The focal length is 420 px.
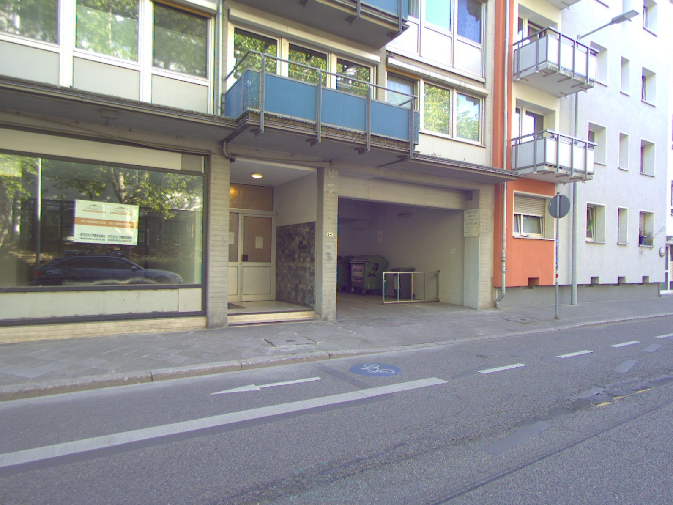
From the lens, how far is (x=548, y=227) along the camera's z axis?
14030 millimetres

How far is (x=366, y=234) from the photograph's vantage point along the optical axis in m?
17.0

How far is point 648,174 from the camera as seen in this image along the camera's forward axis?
1760 cm

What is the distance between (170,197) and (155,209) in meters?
2.49

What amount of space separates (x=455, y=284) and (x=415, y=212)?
291 cm

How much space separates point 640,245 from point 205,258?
17434 mm

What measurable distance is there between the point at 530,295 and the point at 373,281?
5.22 meters

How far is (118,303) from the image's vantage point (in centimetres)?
731

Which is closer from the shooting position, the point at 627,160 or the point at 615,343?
the point at 615,343

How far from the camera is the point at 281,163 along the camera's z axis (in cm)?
918

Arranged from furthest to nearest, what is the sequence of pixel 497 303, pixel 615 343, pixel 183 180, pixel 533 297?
1. pixel 533 297
2. pixel 497 303
3. pixel 183 180
4. pixel 615 343

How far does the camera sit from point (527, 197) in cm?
1379

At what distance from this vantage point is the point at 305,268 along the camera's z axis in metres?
9.86

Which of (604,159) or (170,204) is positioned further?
(604,159)

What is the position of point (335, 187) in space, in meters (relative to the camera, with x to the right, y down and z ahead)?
(-0.04, -1.55, 10.28)

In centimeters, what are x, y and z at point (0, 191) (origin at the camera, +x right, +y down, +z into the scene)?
(-861, -149, 1035)

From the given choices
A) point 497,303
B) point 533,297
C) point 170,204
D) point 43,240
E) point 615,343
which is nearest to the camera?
point 615,343

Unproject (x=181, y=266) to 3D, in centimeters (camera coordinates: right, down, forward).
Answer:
(-349, 31, 928)

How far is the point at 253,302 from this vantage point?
437 inches

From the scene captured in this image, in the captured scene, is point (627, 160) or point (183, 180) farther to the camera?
point (627, 160)

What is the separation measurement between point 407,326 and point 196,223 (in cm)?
498

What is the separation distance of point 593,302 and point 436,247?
216 inches

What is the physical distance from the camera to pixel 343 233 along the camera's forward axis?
1845 centimetres
